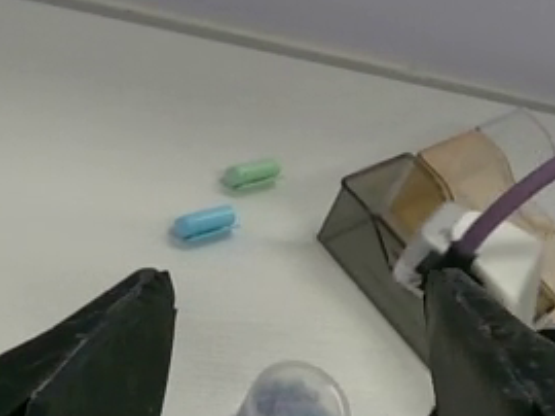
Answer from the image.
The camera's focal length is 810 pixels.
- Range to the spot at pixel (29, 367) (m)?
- 0.097 m
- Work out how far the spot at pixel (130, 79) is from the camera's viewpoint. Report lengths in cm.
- 66.2 cm
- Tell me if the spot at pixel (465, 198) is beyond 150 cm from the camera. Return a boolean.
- false
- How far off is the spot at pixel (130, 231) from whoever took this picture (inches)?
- 21.9 in
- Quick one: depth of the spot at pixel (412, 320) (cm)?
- 56.9 cm
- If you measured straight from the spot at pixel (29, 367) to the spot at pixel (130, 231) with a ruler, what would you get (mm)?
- 465 mm
